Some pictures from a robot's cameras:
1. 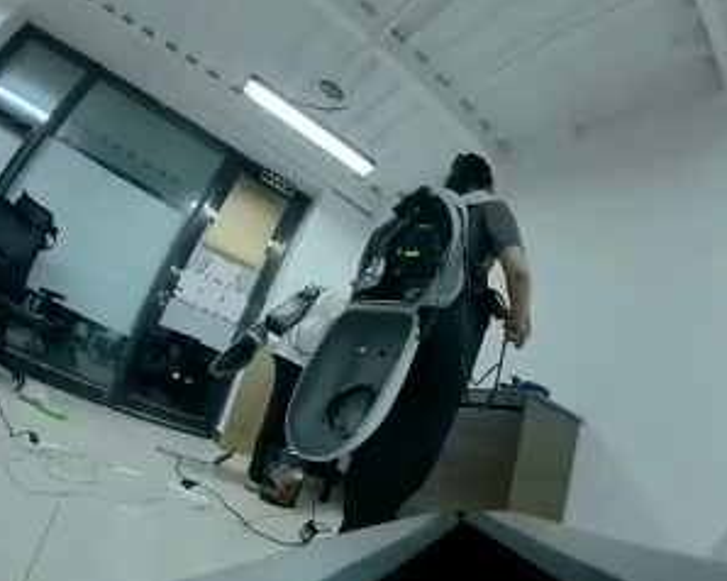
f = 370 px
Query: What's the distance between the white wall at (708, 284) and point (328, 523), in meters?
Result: 2.03 meters
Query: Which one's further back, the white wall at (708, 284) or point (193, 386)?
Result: point (193, 386)
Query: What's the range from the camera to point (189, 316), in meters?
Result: 3.15 meters
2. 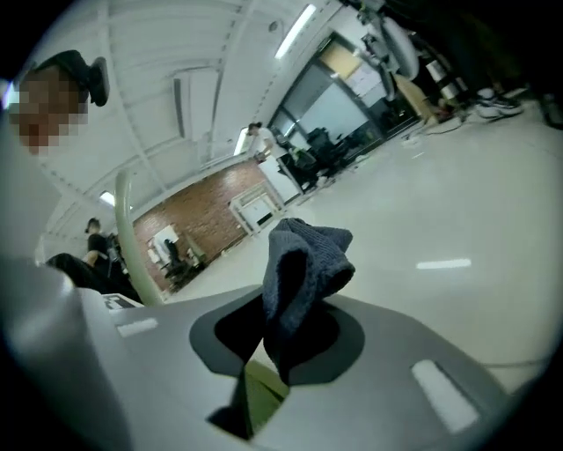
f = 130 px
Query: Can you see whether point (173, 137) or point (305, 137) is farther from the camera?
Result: point (305, 137)
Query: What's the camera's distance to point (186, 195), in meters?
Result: 3.72 meters
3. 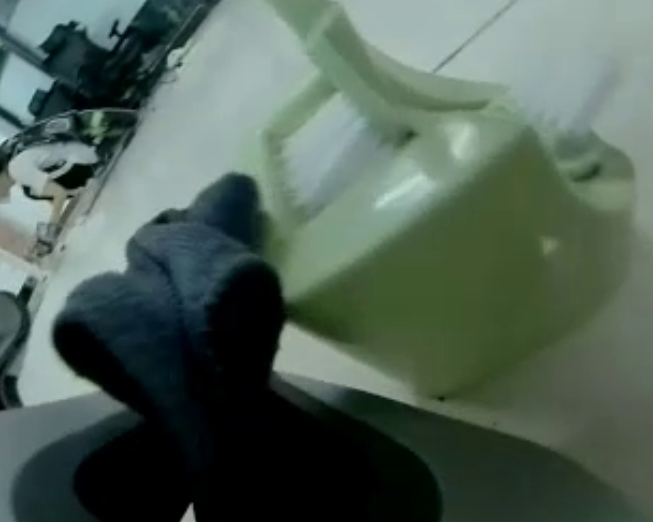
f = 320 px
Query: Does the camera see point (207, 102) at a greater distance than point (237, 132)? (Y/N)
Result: Y
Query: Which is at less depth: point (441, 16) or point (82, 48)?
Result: point (441, 16)
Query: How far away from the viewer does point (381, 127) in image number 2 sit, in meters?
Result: 1.96 meters
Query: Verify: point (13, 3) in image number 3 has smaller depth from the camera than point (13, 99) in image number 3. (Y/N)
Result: Y
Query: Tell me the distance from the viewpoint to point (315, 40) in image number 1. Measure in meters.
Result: 2.62 meters
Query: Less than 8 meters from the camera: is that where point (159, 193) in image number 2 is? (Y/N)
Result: Y
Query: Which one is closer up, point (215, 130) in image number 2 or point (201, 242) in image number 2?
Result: point (215, 130) in image number 2
